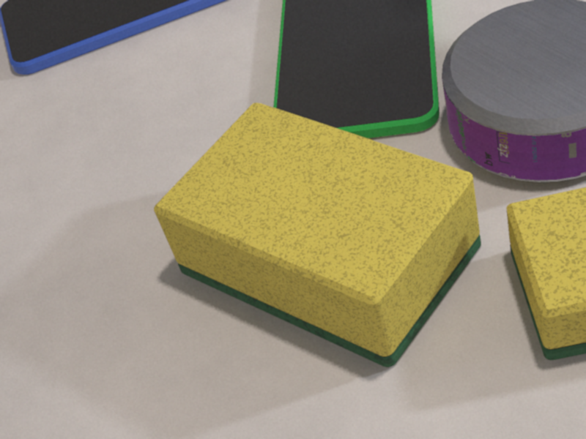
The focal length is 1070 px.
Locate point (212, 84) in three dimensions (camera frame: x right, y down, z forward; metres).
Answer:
(-0.040, -0.067, 0.530)

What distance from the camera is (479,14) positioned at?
1.718 ft

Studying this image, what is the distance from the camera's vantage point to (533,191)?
43.8 centimetres

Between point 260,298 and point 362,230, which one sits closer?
point 362,230

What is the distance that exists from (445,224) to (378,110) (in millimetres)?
105

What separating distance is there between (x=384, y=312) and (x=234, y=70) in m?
0.204

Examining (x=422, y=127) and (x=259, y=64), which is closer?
(x=422, y=127)

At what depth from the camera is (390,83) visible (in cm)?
49.0

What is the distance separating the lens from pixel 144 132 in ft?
1.693

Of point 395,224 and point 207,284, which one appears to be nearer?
point 395,224

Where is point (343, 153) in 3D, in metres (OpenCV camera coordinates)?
(0.020, -0.026, 0.417)

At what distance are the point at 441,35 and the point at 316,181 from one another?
0.146 m

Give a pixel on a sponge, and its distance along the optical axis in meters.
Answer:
(324, 229), 0.392 meters

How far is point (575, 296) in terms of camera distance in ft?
1.191

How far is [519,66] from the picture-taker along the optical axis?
438 millimetres

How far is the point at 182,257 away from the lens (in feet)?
1.425

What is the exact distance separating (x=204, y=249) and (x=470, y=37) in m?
0.148

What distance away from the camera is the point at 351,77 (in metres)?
0.498
